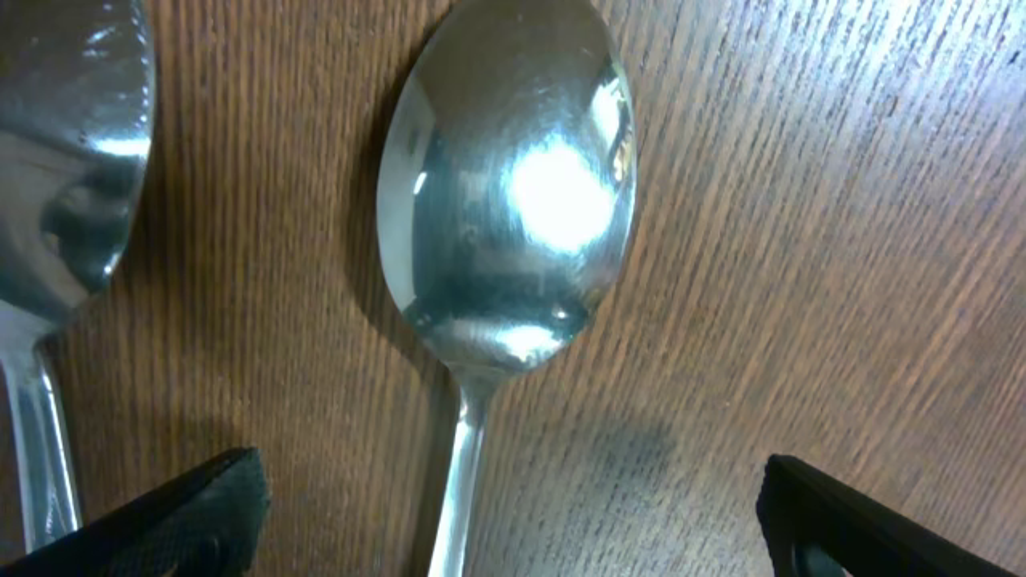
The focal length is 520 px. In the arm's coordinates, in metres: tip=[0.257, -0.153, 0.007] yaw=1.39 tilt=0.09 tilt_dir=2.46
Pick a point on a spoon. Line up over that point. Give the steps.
Spoon: at (507, 175)
Going straight down, the gripper lands at: (504, 419)
Error right in the picture ≈ 0.000 m
Error up in the picture ≈ 0.054 m
Picture right, in the arm's axes = (cos(yaw), sin(yaw)) = (cos(1.39), sin(1.39)) = (0.180, 0.984)
Picture up, in the arm's axes = (-sin(yaw), cos(yaw)) = (-0.984, 0.180)
Move = error right × picture right + error up × picture up = 0.000 × (0.180, 0.984) + 0.054 × (-0.984, 0.180) = (-0.053, 0.010) m
Goal = tip + move = (0.257, -0.153) + (-0.053, 0.010) = (0.204, -0.143) m
Distance to move = √((-0.053)² + 0.010²) = 0.054 m
Lined up before the move (within 0.02 m)? 0.054 ≥ 0.02, so no
